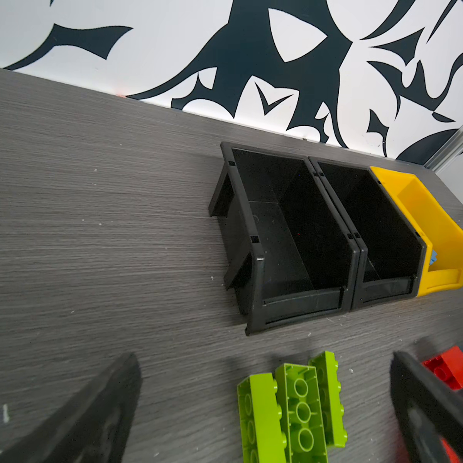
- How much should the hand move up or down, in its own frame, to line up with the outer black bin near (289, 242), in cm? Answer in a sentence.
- For the arm to point straight at the outer black bin near (289, 242), its up/down shift in gripper coordinates is 9 centimetres down.
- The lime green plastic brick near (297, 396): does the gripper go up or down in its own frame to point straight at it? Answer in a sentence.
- For pointing at the lime green plastic brick near (297, 396), the required vertical shift in the gripper's own frame is down.
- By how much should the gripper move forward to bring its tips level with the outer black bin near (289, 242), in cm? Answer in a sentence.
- The forward offset of the outer black bin near (289, 242) from the gripper's fingertips along the tool axis is 23 centimetres.
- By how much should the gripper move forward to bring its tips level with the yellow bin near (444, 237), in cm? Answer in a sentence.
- The forward offset of the yellow bin near (444, 237) from the gripper's fingertips along the tool axis is 29 centimetres.
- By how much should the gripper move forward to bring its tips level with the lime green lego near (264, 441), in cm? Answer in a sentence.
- The forward offset of the lime green lego near (264, 441) from the gripper's fingertips along the tool axis is 3 centimetres.
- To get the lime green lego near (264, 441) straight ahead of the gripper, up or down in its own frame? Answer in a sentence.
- In gripper coordinates, pointing straight at the lime green lego near (264, 441) requires the gripper to move down.
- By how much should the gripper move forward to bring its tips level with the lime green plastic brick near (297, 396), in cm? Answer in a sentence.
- The forward offset of the lime green plastic brick near (297, 396) from the gripper's fingertips along the tool axis is 7 centimetres.
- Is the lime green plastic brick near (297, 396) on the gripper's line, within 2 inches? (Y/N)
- N.
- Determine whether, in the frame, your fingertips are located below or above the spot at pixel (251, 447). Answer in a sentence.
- The fingertips appear above the spot at pixel (251, 447) in the frame.
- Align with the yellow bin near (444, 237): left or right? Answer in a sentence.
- For alignment with the yellow bin near (444, 237), the direction of travel is right.
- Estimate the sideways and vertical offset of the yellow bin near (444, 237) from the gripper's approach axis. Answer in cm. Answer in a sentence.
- Aligning the claw with the yellow bin near (444, 237) in gripper coordinates takes 29 centimetres right and 11 centimetres down.
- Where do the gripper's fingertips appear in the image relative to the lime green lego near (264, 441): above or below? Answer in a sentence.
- The gripper's fingertips appear above the lime green lego near (264, 441) in the image.
